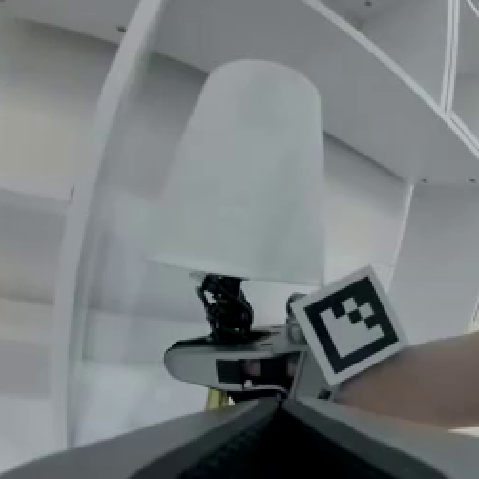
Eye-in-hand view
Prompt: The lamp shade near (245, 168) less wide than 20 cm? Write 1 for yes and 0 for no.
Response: 1

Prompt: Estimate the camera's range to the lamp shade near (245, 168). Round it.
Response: 7 in

